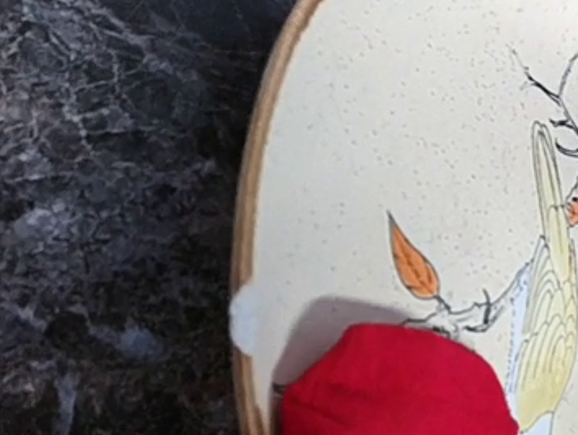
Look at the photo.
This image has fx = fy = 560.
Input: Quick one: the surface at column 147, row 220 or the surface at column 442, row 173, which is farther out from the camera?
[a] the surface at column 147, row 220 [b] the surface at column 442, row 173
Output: b
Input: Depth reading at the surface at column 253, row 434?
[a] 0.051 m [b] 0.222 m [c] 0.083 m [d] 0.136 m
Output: c
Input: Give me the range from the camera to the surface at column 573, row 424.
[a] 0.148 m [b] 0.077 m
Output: a
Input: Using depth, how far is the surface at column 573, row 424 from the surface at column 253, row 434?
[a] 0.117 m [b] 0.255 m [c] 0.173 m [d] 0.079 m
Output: a
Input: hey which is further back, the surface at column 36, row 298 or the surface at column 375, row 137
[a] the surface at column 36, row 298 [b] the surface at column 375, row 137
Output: b
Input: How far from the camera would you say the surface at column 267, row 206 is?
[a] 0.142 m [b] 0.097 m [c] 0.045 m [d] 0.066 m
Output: b
